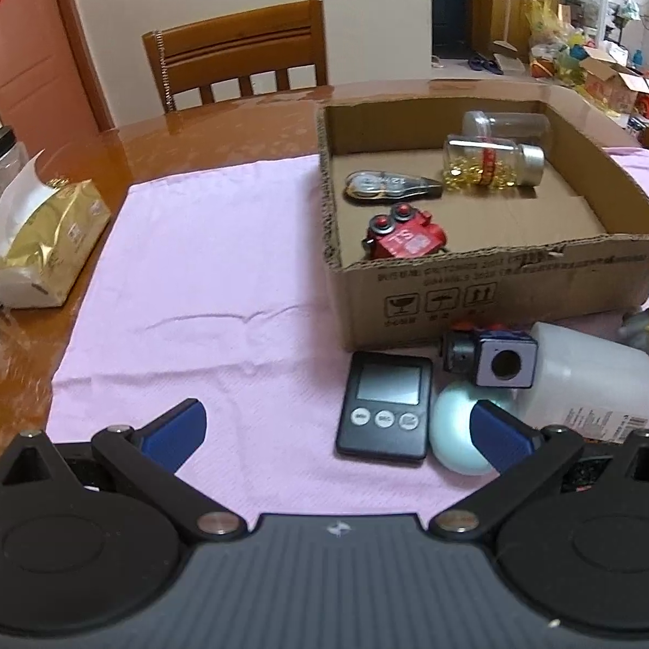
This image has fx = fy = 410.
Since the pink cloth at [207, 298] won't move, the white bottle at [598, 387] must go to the left in the image to meet it.
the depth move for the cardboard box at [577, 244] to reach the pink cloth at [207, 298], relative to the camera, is farther
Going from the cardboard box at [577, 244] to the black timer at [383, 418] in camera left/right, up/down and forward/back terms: 11.4 cm left, 10.0 cm down and 1.9 cm forward.
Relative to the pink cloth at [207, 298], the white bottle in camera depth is closer.
